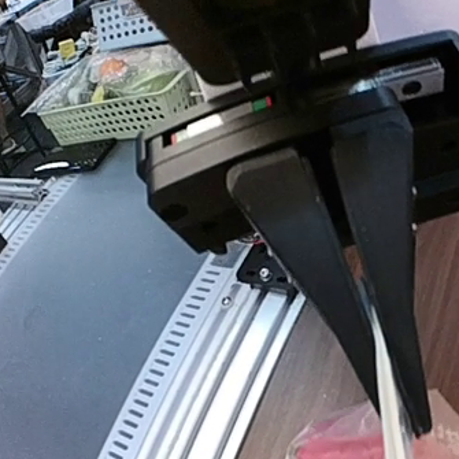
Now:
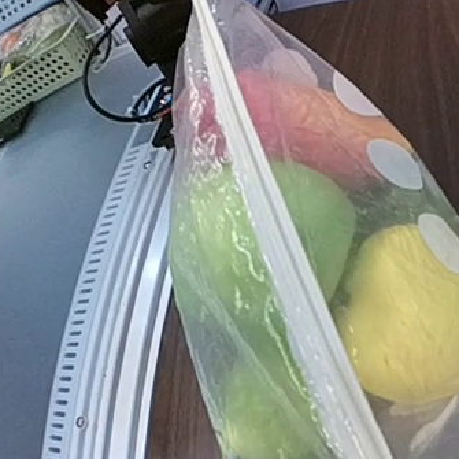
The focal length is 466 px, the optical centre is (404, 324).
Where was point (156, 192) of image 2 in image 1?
[230, 341]
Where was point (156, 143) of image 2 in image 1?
[241, 276]
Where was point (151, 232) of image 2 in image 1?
[217, 390]
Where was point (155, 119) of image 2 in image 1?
[245, 242]
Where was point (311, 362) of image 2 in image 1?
out of view
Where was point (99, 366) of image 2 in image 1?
out of view
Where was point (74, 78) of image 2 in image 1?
hidden
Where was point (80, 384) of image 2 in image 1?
out of view
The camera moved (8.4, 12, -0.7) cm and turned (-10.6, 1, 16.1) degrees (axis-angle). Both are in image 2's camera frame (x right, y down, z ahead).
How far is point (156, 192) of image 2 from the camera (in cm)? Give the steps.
Same point in image 1: (230, 341)
Lens distortion: too large to triangulate
Estimated depth ≈ 41.2 cm
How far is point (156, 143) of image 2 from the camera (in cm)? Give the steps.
Same point in image 1: (241, 276)
Lens distortion: too large to triangulate
Estimated depth ≈ 43.4 cm
